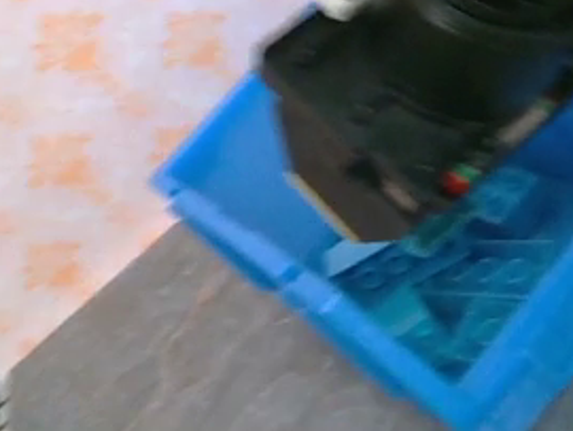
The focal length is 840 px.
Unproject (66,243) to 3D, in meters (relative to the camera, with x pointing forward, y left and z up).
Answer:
(0.686, 0.181, -0.023)

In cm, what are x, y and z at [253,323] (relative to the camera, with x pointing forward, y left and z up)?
(52.8, 2.1, -6.8)

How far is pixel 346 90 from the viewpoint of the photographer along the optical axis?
0.230 metres

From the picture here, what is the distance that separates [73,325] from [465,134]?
519mm

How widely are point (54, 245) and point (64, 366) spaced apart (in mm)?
101

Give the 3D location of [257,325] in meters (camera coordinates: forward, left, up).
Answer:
(0.523, 0.018, -0.069)

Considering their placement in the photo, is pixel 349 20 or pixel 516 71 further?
pixel 349 20

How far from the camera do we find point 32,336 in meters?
0.719

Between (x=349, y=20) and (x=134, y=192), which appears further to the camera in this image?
(x=134, y=192)

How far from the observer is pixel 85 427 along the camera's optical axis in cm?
57.5

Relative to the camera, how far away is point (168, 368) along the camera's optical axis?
0.556 metres

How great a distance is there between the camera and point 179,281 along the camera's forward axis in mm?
619

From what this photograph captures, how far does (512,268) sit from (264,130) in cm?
17.7

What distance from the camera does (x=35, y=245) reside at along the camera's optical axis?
2.233 feet

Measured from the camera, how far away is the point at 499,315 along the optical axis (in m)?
0.375

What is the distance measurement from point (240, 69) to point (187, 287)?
0.582ft

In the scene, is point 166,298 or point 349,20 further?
point 166,298

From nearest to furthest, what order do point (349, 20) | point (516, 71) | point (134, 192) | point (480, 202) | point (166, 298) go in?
point (516, 71)
point (349, 20)
point (480, 202)
point (166, 298)
point (134, 192)

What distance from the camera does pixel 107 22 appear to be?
61.2cm

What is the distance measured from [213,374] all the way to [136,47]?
258mm

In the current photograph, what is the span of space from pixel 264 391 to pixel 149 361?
125 mm

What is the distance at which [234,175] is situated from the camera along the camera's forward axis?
49.3cm

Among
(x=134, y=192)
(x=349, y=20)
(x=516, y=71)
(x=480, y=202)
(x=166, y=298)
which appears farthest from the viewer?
(x=134, y=192)
